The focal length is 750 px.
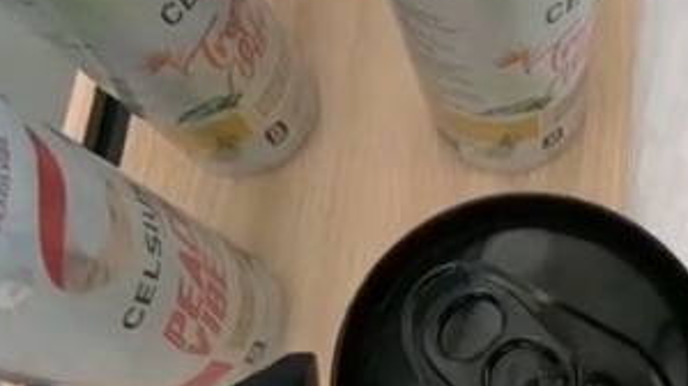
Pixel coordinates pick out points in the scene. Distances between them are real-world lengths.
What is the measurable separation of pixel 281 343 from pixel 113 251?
10.4 centimetres

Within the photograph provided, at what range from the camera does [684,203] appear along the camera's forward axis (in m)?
0.280

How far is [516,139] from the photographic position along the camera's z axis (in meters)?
0.230

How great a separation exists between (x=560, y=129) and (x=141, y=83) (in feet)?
0.408

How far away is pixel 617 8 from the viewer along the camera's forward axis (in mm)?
265

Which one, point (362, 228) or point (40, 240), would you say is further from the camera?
point (362, 228)

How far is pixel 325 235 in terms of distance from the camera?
0.262m

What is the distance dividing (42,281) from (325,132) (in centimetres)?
14.4

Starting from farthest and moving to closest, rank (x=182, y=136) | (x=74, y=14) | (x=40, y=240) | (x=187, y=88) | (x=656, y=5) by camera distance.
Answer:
(x=656, y=5)
(x=182, y=136)
(x=187, y=88)
(x=74, y=14)
(x=40, y=240)

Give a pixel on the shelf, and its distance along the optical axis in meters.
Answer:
[408,159], 0.264 meters

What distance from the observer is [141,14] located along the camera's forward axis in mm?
190

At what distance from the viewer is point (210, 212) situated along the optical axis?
0.898 feet

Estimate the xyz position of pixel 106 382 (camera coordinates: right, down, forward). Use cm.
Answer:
(-5.4, 4.4, 17.9)

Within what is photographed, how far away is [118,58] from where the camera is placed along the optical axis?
206 mm

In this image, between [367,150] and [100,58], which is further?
[367,150]

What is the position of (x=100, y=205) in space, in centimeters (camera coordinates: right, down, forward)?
(-4.8, 0.3, 15.8)

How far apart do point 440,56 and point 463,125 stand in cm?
3.8

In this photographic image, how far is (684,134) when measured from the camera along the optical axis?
0.289 m
